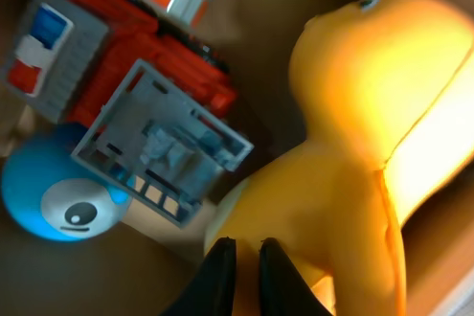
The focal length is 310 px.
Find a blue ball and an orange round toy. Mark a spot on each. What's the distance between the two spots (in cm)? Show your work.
Blue ball: at (63, 204), depth ≈ 13.1 cm
Orange round toy: at (399, 68), depth ≈ 9.2 cm
Difference across the image ≈ 13.2 cm
Depth difference = 13.1 - 9.2 = 3.9 cm
Total distance = sqrt(difference across the image^2 + depth difference^2) = sqrt(13.2^2 + 3.9^2) = 13.8 cm
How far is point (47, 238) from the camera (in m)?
0.153
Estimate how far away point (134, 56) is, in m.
0.114
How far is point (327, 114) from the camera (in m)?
0.101
